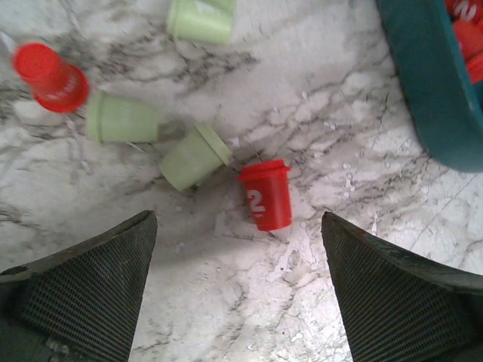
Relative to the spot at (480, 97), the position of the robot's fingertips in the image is lower.
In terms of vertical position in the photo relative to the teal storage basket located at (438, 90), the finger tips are further down.
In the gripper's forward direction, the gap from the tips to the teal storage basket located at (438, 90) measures 89 mm.
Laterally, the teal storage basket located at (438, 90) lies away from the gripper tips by 138 mm right.
